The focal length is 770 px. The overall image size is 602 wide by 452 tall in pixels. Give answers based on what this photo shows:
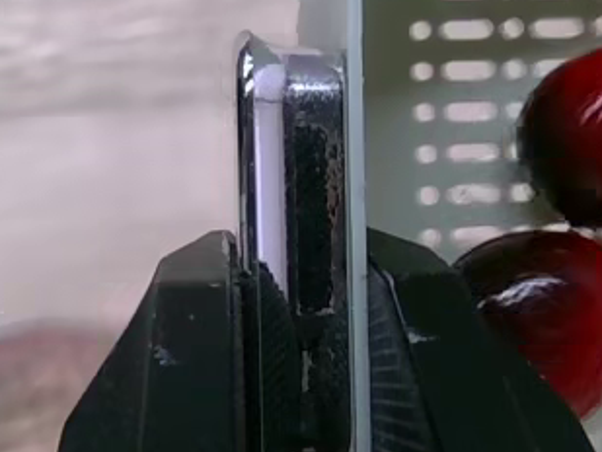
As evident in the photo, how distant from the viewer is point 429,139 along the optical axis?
0.446ft

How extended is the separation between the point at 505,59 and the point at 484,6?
1.0 centimetres

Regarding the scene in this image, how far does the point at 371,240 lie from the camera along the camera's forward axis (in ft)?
0.28

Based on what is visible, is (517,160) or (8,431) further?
(8,431)

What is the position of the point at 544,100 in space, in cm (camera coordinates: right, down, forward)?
(3.8, -2.0, 12.3)

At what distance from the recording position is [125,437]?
6.3 cm

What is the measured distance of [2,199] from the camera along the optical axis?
23.0 centimetres

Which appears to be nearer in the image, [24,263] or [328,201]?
[328,201]

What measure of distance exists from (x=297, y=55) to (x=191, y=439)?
0.135 ft

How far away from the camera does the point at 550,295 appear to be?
110 millimetres

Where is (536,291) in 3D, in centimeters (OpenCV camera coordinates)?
(3.3, 0.9, 11.0)

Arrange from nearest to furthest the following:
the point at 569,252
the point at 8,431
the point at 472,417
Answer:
the point at 472,417
the point at 569,252
the point at 8,431

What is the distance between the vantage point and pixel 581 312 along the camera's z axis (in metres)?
0.11

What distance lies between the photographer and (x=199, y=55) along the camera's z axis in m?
0.26

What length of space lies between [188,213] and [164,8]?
0.233 feet

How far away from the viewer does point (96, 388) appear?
6.8 cm

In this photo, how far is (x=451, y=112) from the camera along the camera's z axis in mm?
136

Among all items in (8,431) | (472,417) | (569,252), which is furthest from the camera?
(8,431)

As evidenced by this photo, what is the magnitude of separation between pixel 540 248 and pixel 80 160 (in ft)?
0.54

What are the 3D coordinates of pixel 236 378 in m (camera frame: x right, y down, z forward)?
(-0.006, 0.013, 0.067)

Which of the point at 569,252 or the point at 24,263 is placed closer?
the point at 569,252

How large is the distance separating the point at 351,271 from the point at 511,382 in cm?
1.8
